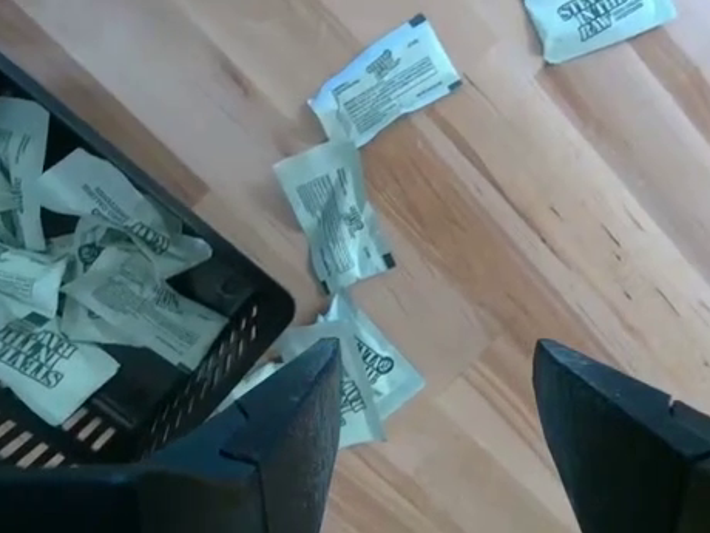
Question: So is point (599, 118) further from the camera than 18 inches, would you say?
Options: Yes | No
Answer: No

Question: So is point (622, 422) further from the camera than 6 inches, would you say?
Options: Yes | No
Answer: No

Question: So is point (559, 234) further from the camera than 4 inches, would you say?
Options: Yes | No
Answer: Yes

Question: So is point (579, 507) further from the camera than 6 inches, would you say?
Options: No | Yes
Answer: No

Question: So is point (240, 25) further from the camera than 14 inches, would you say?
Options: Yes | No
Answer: No

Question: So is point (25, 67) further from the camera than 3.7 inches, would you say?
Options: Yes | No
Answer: Yes

